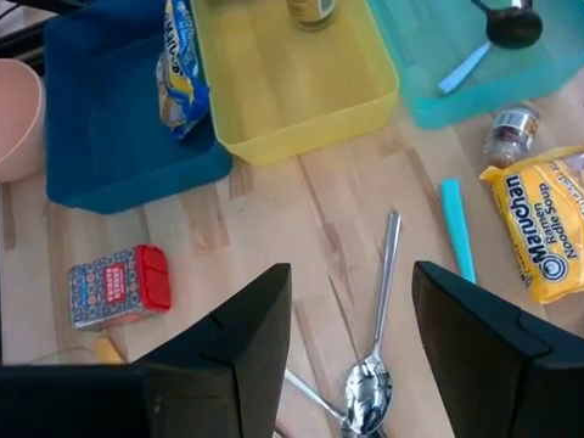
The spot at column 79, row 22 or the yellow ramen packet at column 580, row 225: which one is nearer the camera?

yellow ramen packet at column 580, row 225

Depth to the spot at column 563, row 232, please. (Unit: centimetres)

31.8

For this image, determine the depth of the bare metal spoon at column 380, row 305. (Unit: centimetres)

37.2

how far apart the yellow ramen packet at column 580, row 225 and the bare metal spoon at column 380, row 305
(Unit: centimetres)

18.7

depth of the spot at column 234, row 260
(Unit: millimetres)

422

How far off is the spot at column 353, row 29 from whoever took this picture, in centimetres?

47.8

